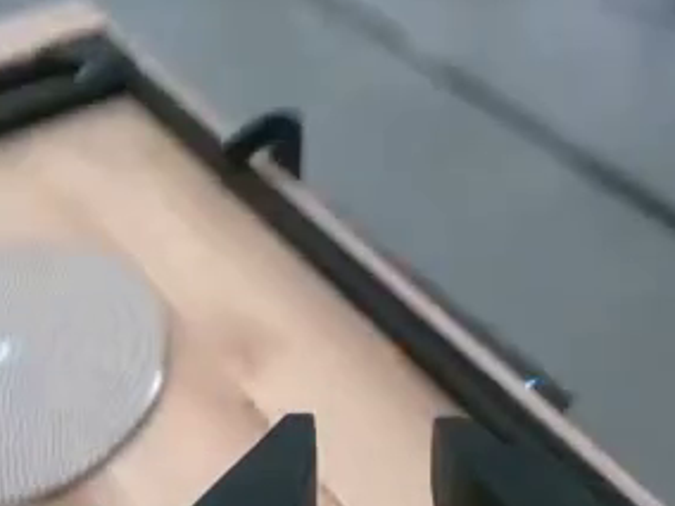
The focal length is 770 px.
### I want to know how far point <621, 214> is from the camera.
2032 millimeters.

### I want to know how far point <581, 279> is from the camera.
1851 millimeters.

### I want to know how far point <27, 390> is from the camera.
421 millimeters.

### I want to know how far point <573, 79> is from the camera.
2494 millimeters.

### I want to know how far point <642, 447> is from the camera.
1513 millimeters.

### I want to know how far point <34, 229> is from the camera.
527 millimeters.

